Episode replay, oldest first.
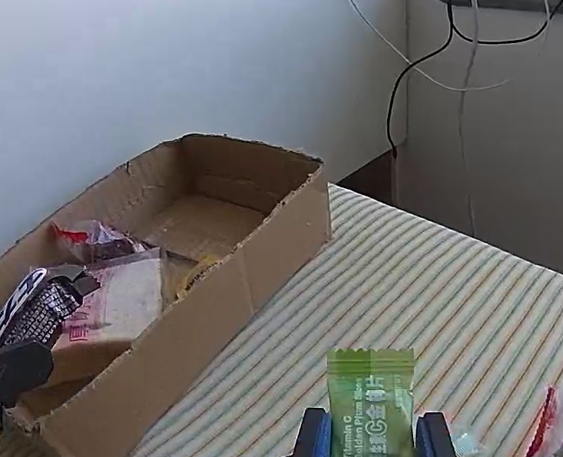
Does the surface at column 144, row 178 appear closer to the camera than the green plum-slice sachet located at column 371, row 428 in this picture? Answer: no
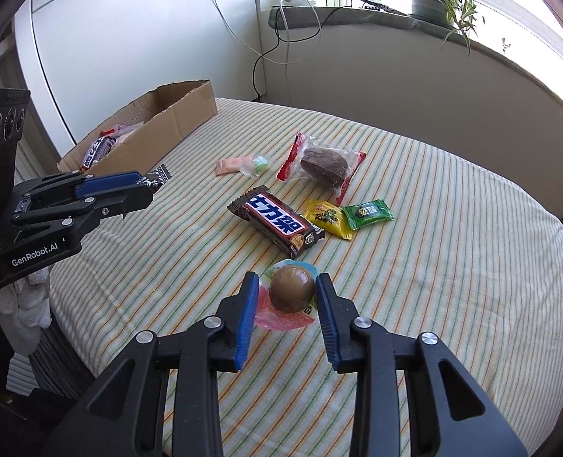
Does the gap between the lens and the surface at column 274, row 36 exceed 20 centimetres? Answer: yes
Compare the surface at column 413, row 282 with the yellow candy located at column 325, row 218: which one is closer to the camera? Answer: the surface at column 413, row 282
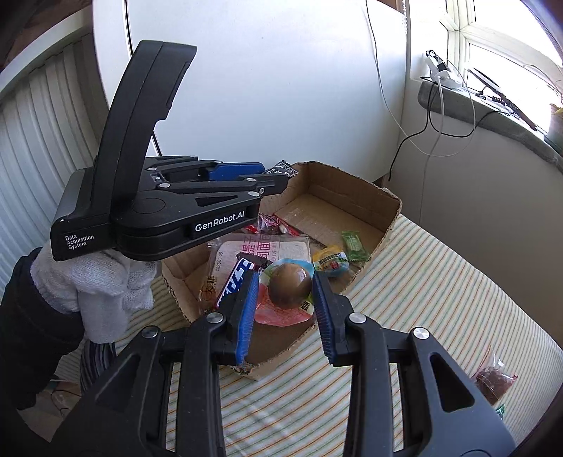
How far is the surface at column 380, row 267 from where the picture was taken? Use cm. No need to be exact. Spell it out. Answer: twenty-five centimetres
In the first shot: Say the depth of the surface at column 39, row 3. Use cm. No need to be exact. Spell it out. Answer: thirty-two centimetres
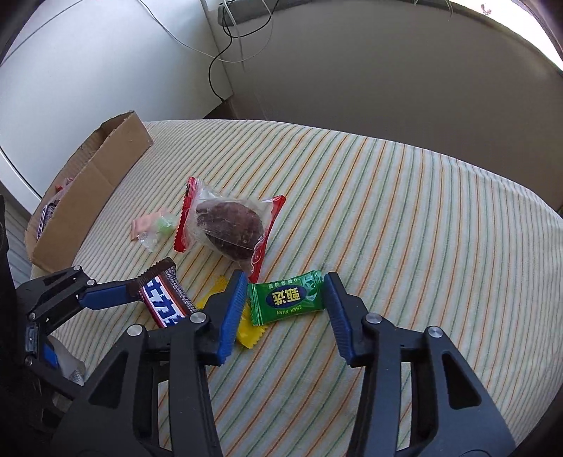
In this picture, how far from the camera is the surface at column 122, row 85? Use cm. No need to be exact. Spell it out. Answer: thirty-one centimetres
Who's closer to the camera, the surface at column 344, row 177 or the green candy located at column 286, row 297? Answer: the green candy located at column 286, row 297
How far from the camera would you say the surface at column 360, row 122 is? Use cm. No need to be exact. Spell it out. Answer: forty-seven centimetres
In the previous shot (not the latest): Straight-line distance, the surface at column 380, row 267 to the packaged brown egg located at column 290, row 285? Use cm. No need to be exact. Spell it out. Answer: eighteen centimetres
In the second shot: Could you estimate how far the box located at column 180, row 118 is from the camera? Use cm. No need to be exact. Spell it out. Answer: twenty-seven centimetres
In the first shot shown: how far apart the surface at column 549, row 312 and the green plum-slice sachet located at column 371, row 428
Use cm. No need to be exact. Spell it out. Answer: twenty-one centimetres
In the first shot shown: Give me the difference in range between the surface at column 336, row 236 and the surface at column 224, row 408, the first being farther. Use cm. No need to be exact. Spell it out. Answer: eleven centimetres
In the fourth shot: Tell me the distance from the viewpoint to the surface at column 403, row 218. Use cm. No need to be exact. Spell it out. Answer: fourteen centimetres
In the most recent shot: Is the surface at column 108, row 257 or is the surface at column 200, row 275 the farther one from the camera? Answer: the surface at column 108, row 257
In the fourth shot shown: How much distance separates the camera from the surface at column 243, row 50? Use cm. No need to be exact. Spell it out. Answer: forty-three centimetres
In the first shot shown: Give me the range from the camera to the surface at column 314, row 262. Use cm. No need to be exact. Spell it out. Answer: thirty-four centimetres
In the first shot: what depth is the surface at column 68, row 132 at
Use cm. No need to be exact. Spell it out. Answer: thirty-nine centimetres
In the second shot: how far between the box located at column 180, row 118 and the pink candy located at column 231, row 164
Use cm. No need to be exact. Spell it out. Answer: thirteen centimetres
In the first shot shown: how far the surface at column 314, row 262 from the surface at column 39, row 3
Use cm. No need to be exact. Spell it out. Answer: thirty-two centimetres
